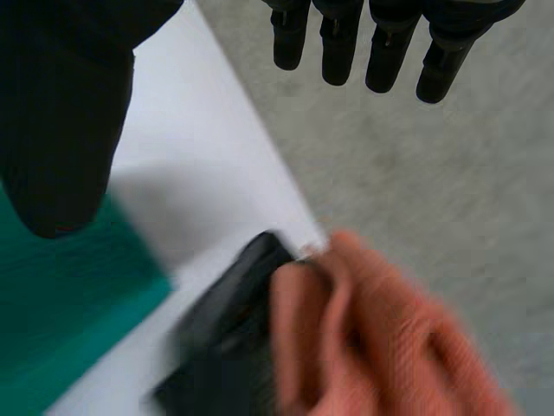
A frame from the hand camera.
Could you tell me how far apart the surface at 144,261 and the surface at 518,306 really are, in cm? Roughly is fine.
58
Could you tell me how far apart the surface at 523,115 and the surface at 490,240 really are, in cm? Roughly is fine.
19
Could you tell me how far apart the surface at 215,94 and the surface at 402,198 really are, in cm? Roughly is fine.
33
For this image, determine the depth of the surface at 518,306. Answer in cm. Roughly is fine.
53
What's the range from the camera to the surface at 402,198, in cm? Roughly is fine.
55
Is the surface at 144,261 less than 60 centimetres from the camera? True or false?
true
